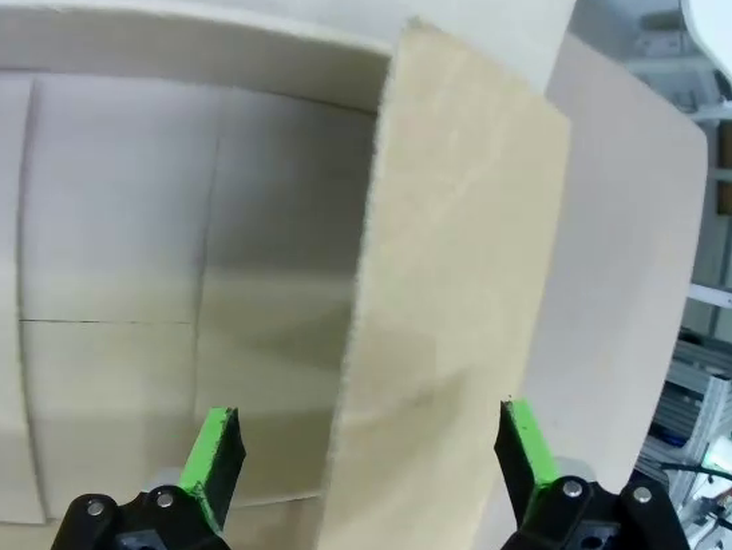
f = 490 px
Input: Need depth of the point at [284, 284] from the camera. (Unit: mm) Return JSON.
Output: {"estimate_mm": 260}
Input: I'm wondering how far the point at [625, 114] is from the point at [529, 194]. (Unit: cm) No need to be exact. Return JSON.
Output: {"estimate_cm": 28}
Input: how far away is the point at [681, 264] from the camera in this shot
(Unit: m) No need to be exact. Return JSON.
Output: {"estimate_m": 0.47}
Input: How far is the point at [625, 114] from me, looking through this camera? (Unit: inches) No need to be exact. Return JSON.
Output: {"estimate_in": 15}
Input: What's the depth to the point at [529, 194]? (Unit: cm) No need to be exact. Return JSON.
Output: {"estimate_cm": 18}
